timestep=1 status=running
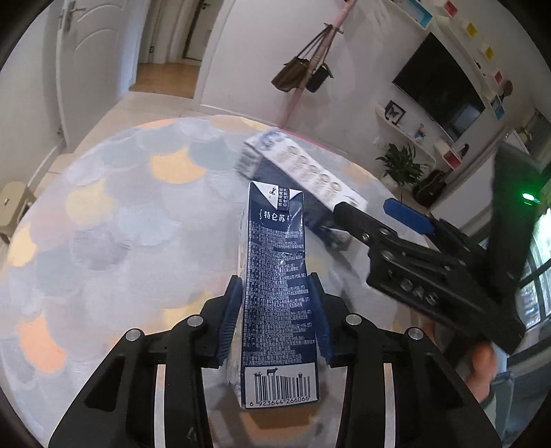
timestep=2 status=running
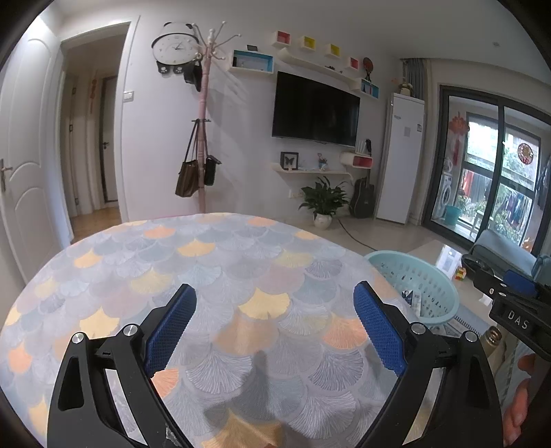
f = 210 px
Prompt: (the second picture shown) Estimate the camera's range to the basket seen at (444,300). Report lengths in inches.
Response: roughly 14.4 in

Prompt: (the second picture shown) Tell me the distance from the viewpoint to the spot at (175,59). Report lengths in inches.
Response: roughly 43.9 in

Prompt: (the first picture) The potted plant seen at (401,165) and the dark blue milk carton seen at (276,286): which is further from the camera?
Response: the potted plant

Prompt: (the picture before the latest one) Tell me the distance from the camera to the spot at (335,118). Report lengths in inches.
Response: roughly 61.5 in

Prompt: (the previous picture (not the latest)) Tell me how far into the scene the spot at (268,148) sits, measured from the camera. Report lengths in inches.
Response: roughly 7.4 in

